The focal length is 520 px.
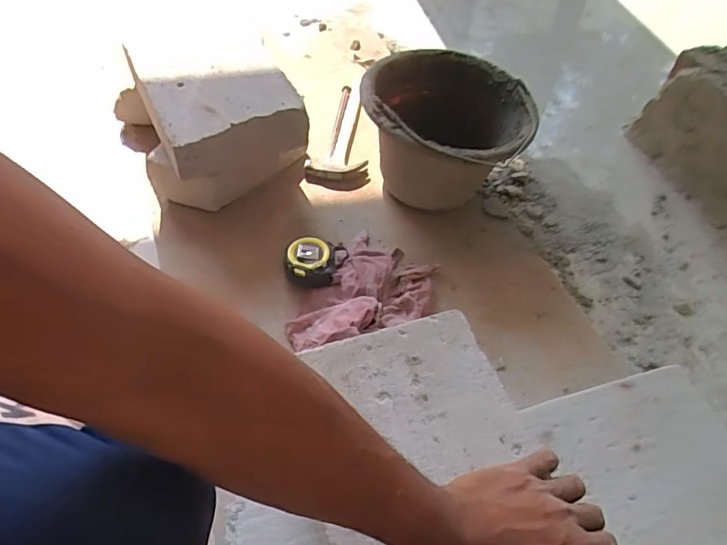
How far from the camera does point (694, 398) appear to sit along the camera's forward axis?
573 millimetres

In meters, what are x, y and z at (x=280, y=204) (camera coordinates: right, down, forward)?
(-0.135, -0.111, 0.836)

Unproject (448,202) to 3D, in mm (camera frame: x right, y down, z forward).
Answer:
(130, -107, 788)

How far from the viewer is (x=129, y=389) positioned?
238 mm

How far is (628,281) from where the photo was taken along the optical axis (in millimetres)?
763

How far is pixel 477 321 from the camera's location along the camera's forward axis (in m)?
0.702

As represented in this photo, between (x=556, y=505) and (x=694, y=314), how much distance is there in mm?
484

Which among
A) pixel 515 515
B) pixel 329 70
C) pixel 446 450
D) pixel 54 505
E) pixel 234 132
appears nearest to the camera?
pixel 54 505

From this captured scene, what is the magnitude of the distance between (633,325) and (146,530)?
664 millimetres

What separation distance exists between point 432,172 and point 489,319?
0.216 m

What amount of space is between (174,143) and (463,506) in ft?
1.742

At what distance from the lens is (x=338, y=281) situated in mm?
701

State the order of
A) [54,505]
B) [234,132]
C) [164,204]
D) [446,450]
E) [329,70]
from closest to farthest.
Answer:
[54,505]
[446,450]
[234,132]
[164,204]
[329,70]

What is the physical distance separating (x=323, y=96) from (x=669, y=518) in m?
0.839

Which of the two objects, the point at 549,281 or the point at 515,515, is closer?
the point at 515,515

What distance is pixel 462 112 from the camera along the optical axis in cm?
81.8

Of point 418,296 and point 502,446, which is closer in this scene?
point 502,446

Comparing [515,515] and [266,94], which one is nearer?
[515,515]

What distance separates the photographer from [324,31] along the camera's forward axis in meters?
1.110

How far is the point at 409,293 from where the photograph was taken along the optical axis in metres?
0.700

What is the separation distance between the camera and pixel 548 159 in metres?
0.922

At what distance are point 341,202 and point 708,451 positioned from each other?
57.2 cm

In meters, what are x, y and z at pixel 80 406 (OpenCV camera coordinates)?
(-0.130, 0.061, 0.237)
